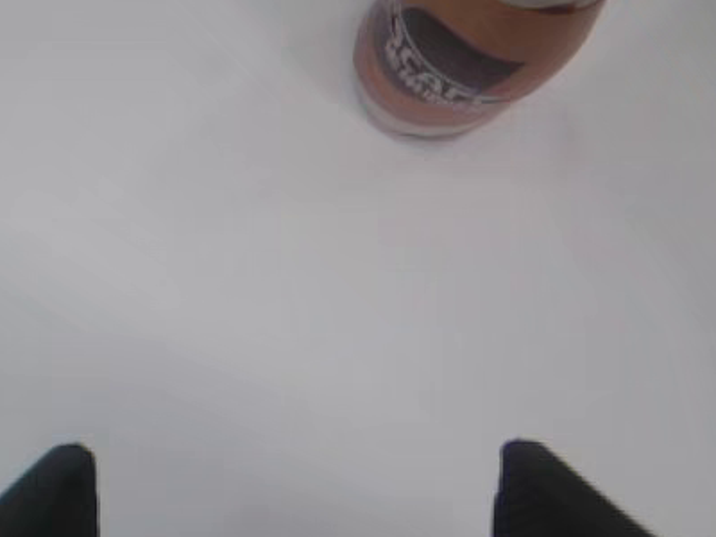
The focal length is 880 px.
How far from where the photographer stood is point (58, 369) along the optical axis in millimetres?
284

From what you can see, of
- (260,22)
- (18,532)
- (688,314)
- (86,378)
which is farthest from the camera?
(688,314)

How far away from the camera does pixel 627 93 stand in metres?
0.34

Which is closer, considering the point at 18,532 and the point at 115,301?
the point at 18,532

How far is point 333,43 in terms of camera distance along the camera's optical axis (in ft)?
1.03

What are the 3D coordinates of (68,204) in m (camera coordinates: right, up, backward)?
(-0.097, 0.021, -0.289)

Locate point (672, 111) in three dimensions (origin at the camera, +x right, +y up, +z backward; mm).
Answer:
(117, 59, -344)

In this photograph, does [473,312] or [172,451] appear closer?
[172,451]

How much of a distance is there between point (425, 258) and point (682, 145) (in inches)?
4.29

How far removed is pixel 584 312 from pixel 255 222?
124 millimetres

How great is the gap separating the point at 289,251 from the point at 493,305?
7.6cm

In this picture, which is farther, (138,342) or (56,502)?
(138,342)

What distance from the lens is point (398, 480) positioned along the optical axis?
1.007 ft

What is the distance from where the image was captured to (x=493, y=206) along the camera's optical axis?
32.4 cm

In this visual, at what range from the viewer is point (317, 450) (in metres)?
0.30

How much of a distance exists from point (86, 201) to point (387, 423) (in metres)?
0.13

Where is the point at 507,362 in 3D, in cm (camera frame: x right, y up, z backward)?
(5.3, -3.4, -32.0)

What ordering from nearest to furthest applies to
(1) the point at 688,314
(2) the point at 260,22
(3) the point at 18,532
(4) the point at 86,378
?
1. (3) the point at 18,532
2. (4) the point at 86,378
3. (2) the point at 260,22
4. (1) the point at 688,314

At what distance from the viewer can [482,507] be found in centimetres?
31.3

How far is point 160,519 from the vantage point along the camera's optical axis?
11.31 inches

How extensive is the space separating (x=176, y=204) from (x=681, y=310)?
0.19m

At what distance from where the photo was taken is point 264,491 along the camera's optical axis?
11.65 inches

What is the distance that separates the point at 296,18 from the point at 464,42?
0.315ft
